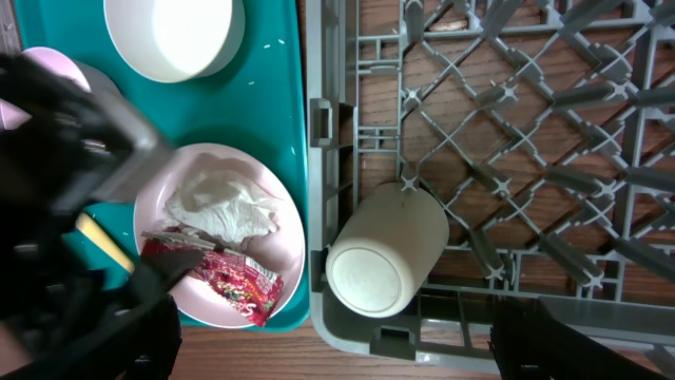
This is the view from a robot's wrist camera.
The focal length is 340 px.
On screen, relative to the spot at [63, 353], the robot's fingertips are higher.
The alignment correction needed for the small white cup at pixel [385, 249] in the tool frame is 29 mm right and 43 mm down.
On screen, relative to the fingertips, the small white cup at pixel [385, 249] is higher.
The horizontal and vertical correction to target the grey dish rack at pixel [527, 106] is 148 mm right and 20 mm up.
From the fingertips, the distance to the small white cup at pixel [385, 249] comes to 107 mm.
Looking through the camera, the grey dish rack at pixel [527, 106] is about 264 mm away.
